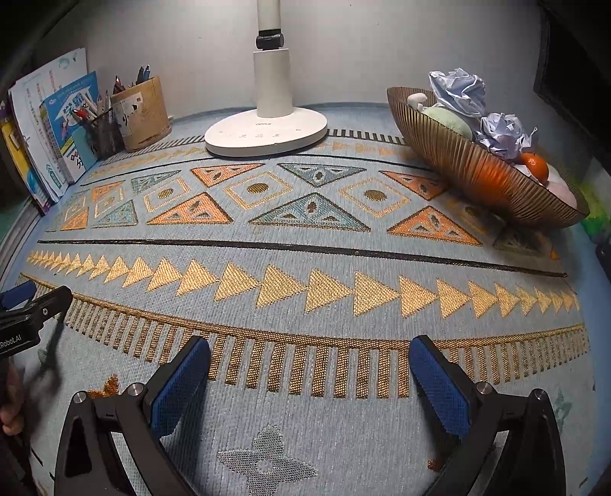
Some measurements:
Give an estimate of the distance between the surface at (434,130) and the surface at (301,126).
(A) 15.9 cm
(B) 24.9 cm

A

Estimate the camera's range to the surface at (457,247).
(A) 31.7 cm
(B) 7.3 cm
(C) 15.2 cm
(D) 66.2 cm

C

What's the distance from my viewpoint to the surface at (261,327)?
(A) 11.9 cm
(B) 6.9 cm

A

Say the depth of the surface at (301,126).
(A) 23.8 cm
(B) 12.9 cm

A

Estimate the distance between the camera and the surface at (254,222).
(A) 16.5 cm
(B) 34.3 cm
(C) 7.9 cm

A

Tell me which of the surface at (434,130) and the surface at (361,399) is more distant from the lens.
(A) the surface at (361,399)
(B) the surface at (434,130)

B

